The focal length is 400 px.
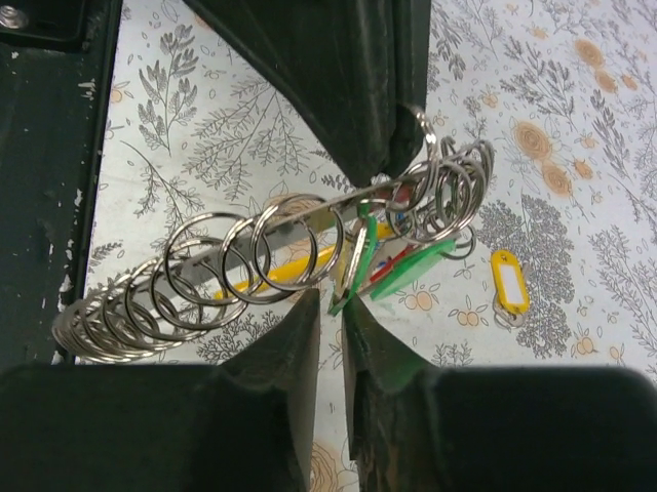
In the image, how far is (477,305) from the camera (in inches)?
10.64

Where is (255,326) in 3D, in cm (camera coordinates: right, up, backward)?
(-4.3, -4.2, -22.2)

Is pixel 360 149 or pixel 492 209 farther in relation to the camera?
pixel 492 209

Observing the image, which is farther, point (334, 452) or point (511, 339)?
point (511, 339)

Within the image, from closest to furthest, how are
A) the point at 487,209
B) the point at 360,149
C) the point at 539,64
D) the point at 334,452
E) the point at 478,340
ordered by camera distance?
the point at 360,149, the point at 334,452, the point at 478,340, the point at 487,209, the point at 539,64

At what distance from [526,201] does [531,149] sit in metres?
0.058

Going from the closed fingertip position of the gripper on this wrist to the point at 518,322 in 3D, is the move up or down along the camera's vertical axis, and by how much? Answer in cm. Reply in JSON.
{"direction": "down", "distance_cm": 3.1}

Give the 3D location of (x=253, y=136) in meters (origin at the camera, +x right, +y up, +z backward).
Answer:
(-0.053, 0.076, -0.268)

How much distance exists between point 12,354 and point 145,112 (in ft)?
0.506

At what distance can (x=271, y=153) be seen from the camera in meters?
0.267

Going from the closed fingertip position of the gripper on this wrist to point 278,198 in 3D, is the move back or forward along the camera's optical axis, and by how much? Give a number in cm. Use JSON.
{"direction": "forward", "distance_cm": 10.7}

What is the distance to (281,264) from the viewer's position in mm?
237

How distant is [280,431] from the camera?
56mm

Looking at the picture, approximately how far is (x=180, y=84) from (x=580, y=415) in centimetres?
29.2

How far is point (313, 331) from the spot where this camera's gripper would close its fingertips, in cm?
3.2

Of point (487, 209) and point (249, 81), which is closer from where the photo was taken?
point (249, 81)

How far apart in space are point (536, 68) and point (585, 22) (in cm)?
13.8

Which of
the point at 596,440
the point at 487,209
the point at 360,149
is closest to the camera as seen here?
the point at 596,440

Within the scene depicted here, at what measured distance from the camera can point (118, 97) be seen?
25.0 centimetres

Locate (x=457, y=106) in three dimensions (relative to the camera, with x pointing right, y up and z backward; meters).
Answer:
(0.106, 0.123, -0.339)

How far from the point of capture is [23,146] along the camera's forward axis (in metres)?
0.221

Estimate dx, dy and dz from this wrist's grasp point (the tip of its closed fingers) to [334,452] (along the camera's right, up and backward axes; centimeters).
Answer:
(0.2, -8.8, -6.1)

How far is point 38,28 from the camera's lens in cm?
24.3

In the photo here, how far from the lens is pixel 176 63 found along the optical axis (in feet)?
0.892

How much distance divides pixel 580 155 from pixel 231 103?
12.21 inches

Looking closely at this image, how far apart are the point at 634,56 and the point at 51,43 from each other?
1.891 ft

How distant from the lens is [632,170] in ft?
1.244
